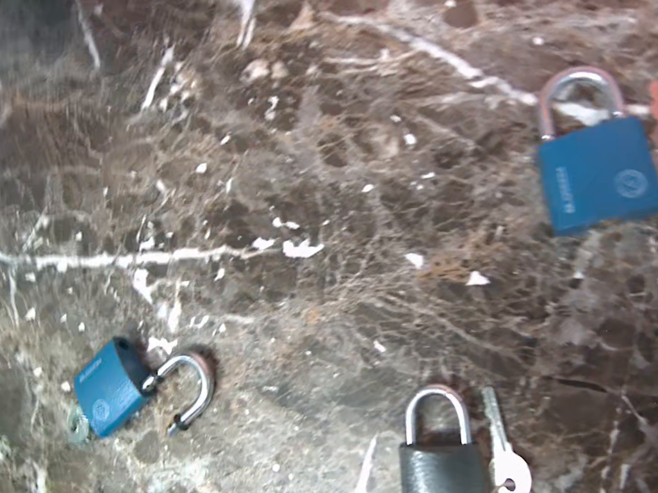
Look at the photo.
Query: how long the small blue padlock at <596, 165> in real life
[1] 231mm
[2] 62mm
[3] 119mm
Result: [2] 62mm
Query: how far apart the grey padlock at <442, 469> and the silver key at <510, 469>
[1] 46mm
[2] 27mm
Result: [2] 27mm
